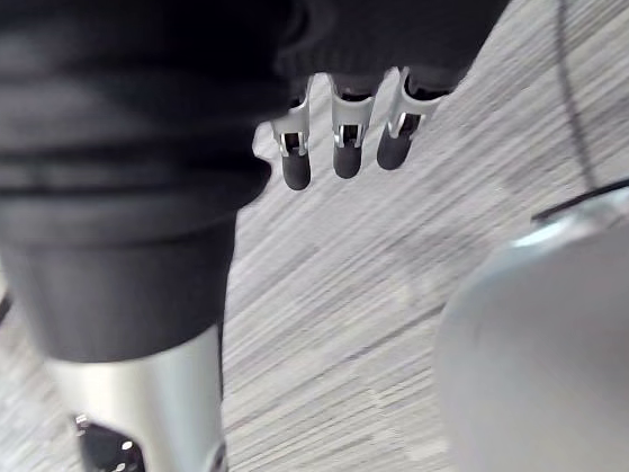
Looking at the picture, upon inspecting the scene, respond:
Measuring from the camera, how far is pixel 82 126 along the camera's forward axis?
0.044 m

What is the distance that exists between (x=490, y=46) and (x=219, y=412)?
56.0 centimetres

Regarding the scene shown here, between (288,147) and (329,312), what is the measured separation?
0.474 metres

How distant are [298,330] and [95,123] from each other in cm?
61.8

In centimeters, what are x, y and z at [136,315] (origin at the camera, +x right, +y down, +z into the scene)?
(-2.8, 1.3, 5.3)

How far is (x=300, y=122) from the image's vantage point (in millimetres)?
144

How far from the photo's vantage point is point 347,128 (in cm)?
16.3

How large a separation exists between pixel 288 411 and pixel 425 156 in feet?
1.790

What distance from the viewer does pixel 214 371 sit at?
6.9cm

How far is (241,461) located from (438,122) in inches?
31.10

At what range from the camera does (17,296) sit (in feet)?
0.174

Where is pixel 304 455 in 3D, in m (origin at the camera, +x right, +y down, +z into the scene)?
(-0.021, 0.443, 0.668)

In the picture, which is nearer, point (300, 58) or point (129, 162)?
point (129, 162)

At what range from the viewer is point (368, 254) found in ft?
1.822

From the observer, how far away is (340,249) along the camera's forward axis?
0.579 metres

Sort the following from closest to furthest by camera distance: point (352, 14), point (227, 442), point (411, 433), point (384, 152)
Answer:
point (352, 14) < point (384, 152) < point (411, 433) < point (227, 442)

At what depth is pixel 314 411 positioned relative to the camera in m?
0.645

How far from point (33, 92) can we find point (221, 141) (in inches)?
0.96

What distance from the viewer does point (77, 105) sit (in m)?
0.043

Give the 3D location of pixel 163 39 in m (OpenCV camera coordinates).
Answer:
(-0.020, -0.025, 0.045)

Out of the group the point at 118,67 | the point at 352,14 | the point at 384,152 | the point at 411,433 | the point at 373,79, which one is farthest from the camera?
the point at 411,433

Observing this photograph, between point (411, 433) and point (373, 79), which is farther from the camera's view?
point (411, 433)

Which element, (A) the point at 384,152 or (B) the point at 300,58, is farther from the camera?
(A) the point at 384,152
